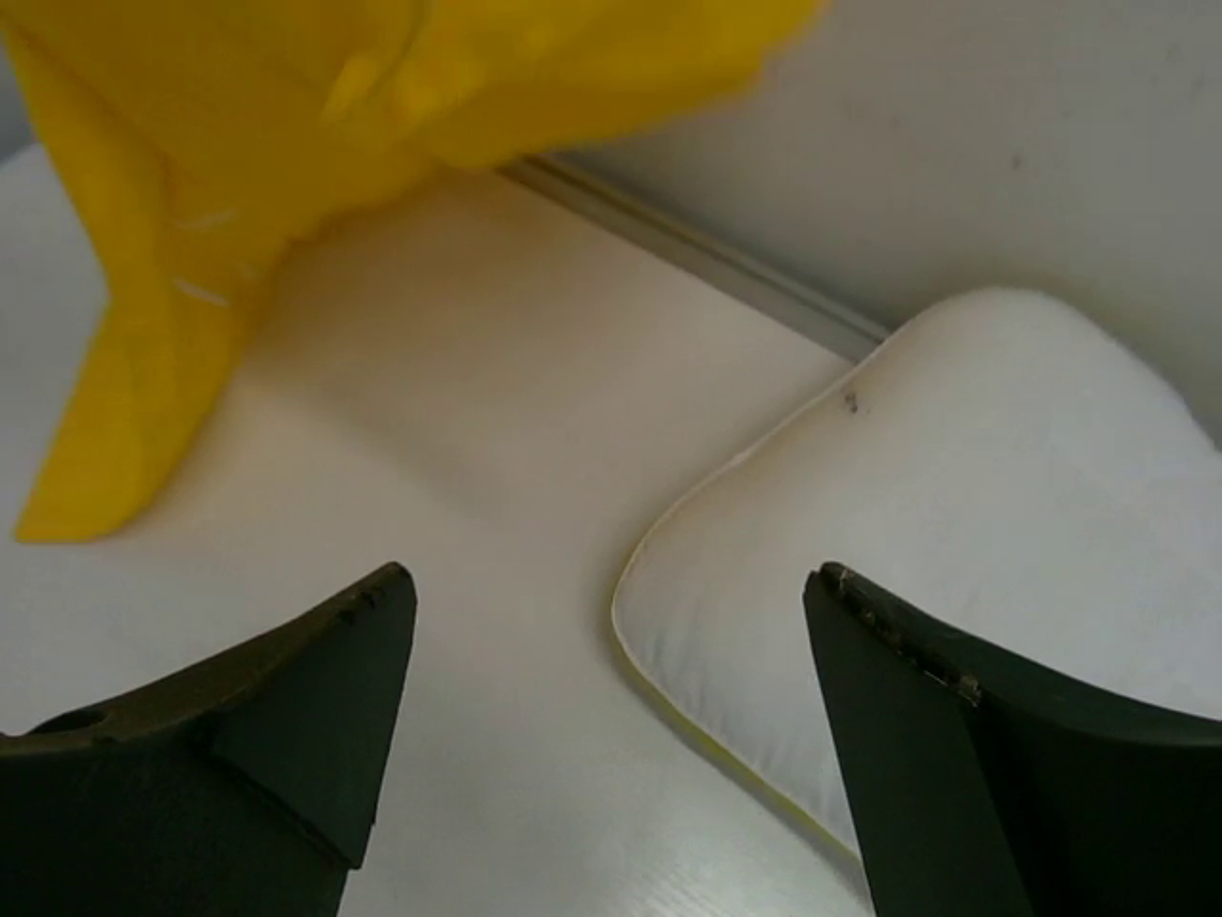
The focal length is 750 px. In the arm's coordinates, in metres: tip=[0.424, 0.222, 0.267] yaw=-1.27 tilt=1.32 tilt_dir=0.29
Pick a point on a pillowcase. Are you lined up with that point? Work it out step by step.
Pillowcase: pixel (1003, 469)
Going straight down, the gripper lands at: (588, 751)
Offset right in the picture ≈ 0.217 m
Offset up in the picture ≈ 0.130 m
Picture right, in the arm's axes = (cos(yaw), sin(yaw)) = (cos(-1.27), sin(-1.27)) = (0.296, -0.955)
Picture up, in the arm's axes = (-sin(yaw), cos(yaw)) = (0.955, 0.296)
Move = offset right · picture right + offset up · picture up = 0.217 · (0.296, -0.955) + 0.130 · (0.955, 0.296) = (0.188, -0.169) m
New position = tip + move = (0.424, 0.222) + (0.188, -0.169) = (0.612, 0.053) m
Distance to move = √(0.188² + (-0.169)²) = 0.253 m
Lined up (within 0.02 m)? 0.253 ≥ 0.02, so no
